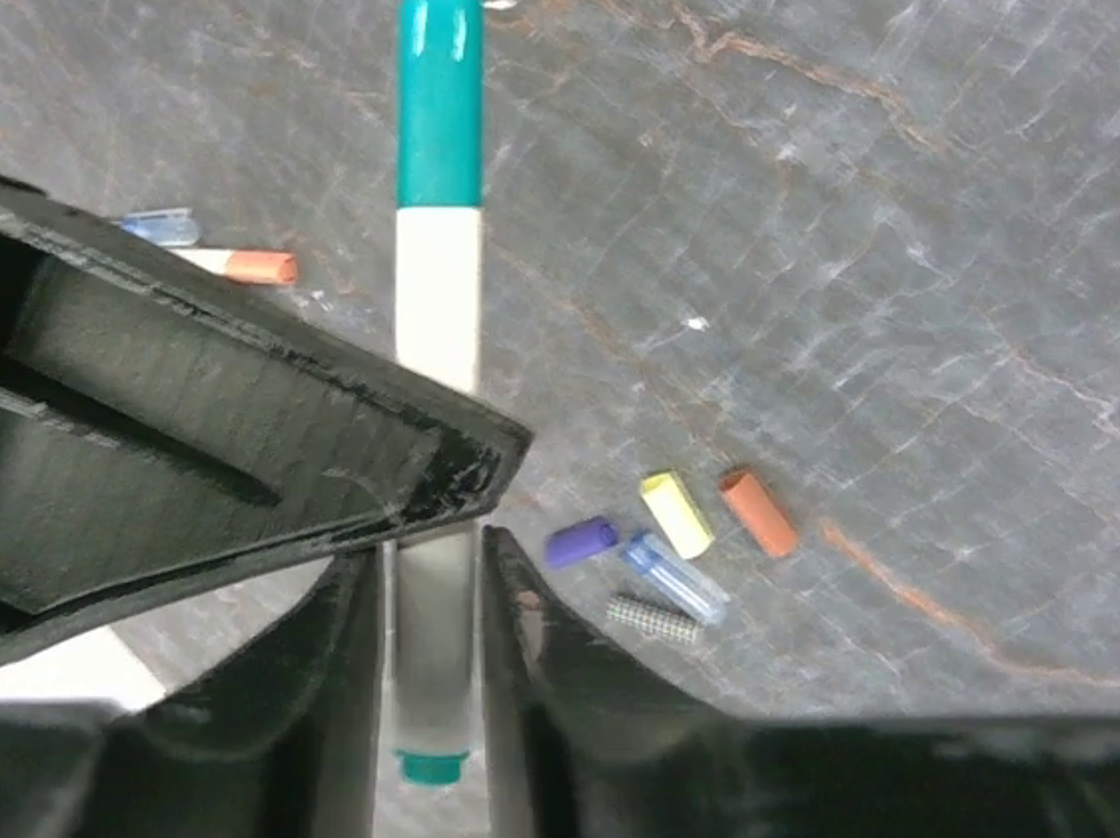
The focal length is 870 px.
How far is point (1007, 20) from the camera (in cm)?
19.1
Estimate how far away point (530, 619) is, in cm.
10.4
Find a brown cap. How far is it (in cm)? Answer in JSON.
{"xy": [749, 499], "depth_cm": 28.5}
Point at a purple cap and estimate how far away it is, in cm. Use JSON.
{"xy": [585, 539], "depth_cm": 33.2}
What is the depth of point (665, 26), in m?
0.228
